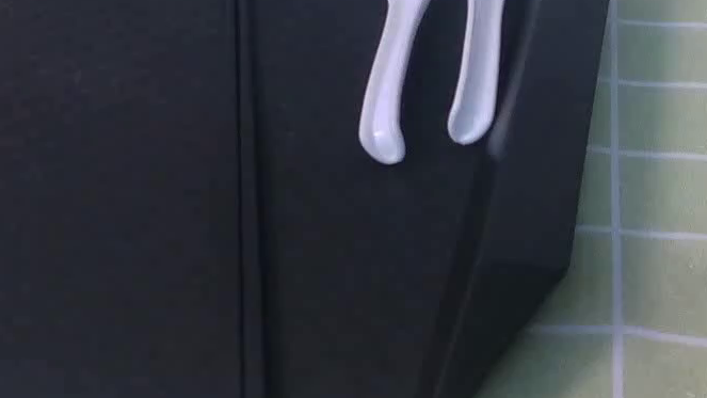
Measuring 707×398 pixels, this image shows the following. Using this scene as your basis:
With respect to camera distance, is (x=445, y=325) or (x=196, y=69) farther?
(x=196, y=69)

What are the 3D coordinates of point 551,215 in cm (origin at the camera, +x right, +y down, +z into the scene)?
(6.1, 0.5, 29.3)

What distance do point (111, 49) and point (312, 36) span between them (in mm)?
79

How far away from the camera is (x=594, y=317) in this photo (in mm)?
293

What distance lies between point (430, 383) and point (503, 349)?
0.023 metres

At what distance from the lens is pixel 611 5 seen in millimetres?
405

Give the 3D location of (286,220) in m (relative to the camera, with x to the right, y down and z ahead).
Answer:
(-0.022, 0.007, 0.325)

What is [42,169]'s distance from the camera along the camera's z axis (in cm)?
35.4

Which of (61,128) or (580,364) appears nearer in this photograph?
(580,364)

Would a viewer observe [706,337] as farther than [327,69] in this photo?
No

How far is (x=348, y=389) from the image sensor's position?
279 mm

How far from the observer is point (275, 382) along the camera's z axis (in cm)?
28.3

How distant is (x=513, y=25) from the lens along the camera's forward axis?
0.374 metres

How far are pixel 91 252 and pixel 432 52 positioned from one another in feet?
0.480

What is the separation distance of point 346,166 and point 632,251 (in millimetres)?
102

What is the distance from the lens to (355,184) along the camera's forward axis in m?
0.334

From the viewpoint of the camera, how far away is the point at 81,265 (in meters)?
0.322

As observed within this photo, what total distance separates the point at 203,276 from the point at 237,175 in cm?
4.4

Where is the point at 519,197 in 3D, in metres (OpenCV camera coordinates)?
(0.052, 0.000, 0.299)

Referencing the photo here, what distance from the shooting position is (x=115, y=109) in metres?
0.372

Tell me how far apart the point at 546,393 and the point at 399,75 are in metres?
0.129
